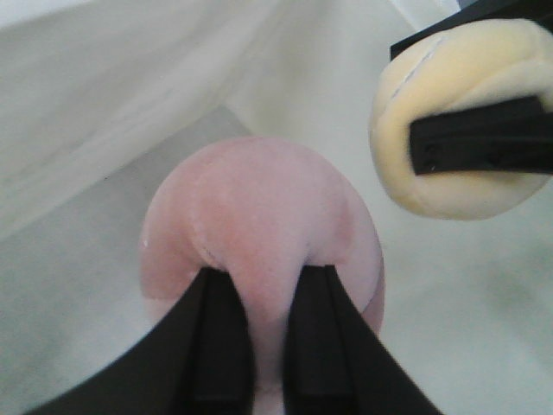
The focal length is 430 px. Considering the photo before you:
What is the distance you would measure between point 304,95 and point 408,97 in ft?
0.82

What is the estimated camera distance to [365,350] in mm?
77

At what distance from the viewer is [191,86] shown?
1.029 ft

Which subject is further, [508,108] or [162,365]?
[508,108]

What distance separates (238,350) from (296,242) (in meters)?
0.03

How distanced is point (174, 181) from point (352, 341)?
0.07m

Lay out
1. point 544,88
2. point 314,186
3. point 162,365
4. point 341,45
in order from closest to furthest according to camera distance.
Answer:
point 162,365
point 314,186
point 544,88
point 341,45

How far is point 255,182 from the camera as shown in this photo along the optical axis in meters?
0.11

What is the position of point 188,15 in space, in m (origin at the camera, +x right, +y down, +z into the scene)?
(-0.041, -0.092, 0.228)

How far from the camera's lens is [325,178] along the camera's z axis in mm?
120

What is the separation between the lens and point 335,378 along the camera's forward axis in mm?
72

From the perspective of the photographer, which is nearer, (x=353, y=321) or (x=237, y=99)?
(x=353, y=321)

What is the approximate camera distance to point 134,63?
0.23 m

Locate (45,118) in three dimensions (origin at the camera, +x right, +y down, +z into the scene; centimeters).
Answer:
(-10.8, -3.4, 20.9)

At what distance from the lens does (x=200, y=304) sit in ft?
0.29

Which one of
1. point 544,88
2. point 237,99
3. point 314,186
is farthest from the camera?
point 237,99

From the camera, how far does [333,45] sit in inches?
14.17

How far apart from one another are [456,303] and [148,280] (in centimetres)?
34.4

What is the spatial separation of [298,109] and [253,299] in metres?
0.34

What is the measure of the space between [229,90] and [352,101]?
14.2 cm

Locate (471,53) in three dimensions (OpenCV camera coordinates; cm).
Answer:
(7.3, -4.8, 15.3)

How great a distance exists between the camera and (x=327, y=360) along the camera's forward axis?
75 mm

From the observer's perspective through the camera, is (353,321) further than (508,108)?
No
